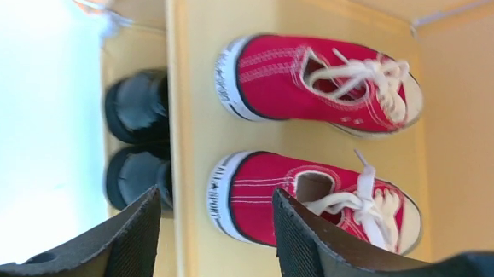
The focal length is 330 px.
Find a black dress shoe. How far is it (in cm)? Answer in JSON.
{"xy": [136, 100], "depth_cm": 29.5}
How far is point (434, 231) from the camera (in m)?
0.404
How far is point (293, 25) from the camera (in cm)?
29.3
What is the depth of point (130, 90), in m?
0.305
